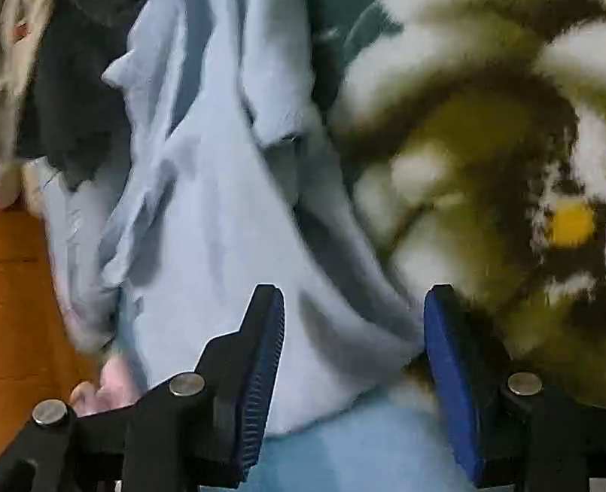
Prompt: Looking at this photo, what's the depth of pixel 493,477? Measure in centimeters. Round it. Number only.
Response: 7

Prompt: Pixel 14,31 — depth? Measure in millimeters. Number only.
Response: 281

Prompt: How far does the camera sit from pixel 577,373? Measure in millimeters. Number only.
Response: 90

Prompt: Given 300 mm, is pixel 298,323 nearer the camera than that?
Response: Yes

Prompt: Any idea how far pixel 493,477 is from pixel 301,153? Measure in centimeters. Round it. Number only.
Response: 12

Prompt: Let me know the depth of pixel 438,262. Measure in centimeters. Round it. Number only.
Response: 12

